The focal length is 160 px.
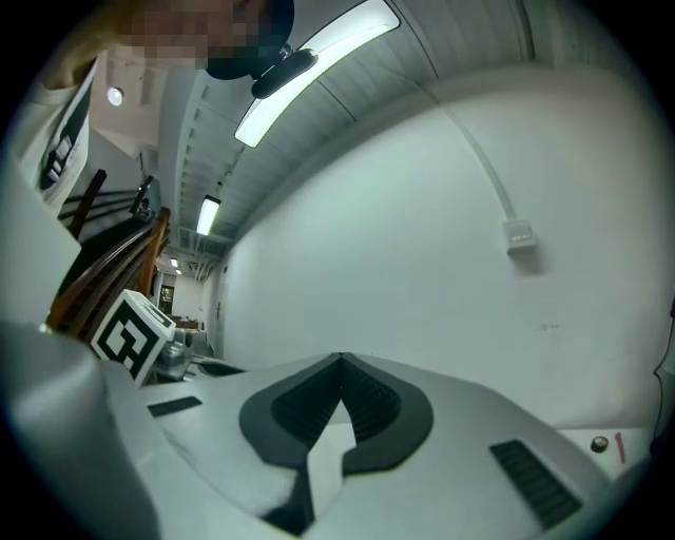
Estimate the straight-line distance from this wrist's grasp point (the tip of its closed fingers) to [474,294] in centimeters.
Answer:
48.6

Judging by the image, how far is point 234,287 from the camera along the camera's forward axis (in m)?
1.983

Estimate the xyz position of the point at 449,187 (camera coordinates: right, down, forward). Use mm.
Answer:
(405, -313, 479)

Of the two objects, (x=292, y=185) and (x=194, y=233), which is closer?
(x=292, y=185)

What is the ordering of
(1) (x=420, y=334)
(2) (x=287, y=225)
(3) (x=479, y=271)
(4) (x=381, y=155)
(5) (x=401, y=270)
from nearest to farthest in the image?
(3) (x=479, y=271) → (1) (x=420, y=334) → (5) (x=401, y=270) → (4) (x=381, y=155) → (2) (x=287, y=225)

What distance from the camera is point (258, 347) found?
1.182 metres

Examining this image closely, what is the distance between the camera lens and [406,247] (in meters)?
0.559

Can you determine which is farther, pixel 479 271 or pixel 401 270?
pixel 401 270

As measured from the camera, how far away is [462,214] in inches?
17.29

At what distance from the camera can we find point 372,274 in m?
0.632

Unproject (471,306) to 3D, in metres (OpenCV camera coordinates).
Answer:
(0.384, 0.100, 0.381)

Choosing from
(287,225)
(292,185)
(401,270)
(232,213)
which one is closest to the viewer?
(401,270)

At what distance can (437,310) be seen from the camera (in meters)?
0.448

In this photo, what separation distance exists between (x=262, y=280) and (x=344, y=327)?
1014 mm

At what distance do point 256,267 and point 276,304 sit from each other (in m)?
0.635

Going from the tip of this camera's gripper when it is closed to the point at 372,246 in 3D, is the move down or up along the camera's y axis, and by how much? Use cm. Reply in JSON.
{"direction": "up", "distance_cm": 16.1}

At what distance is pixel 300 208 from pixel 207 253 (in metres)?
3.468

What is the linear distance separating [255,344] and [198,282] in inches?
222.31

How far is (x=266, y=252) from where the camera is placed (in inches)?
55.94

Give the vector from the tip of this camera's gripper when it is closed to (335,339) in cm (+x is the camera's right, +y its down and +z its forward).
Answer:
(-1.1, 25.1, 58.2)

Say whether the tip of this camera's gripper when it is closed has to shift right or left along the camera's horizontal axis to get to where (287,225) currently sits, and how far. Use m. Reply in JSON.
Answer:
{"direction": "left", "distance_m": 0.423}

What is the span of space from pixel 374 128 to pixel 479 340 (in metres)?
1.226

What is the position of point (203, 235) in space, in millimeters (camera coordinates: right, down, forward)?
(-2735, -725, 2575)

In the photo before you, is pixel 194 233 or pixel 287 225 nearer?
pixel 287 225

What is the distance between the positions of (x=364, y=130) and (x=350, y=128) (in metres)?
0.202

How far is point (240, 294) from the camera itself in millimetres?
1726

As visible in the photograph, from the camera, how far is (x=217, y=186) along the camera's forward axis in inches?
63.09
